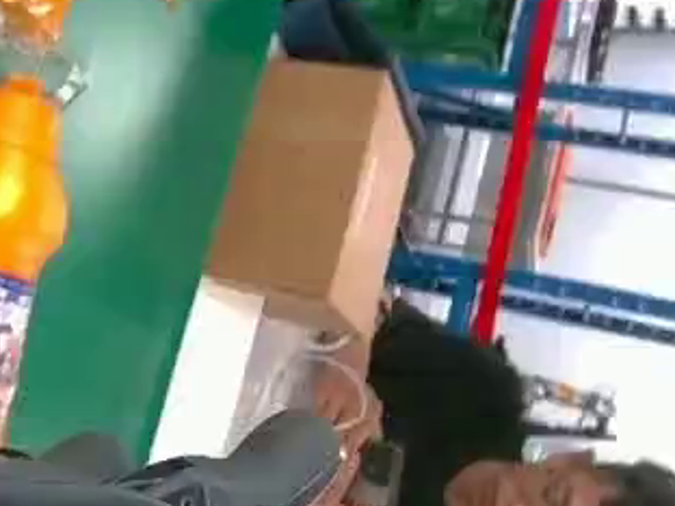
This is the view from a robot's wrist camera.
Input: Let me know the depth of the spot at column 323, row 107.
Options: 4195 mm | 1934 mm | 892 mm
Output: 892 mm
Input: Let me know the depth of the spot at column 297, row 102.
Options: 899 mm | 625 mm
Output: 899 mm
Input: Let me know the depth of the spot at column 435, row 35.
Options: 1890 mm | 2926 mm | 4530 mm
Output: 2926 mm
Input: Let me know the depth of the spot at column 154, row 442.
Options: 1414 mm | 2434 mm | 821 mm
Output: 821 mm
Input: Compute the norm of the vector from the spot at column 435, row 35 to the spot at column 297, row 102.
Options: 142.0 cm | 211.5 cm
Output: 211.5 cm
